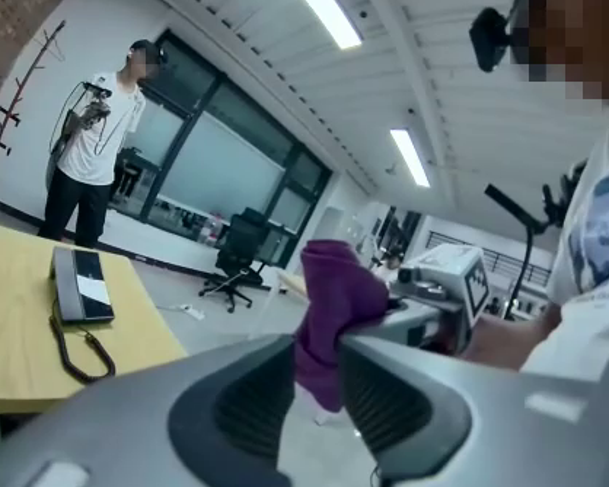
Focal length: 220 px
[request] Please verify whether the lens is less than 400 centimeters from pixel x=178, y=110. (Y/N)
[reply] Y.
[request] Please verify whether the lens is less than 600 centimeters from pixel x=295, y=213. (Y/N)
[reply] Y.
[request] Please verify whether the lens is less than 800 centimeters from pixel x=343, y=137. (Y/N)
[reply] Y.
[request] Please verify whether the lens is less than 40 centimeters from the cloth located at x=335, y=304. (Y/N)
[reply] Y.
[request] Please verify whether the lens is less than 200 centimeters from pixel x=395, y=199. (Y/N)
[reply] N.
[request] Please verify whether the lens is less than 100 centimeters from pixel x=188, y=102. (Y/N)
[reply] N.
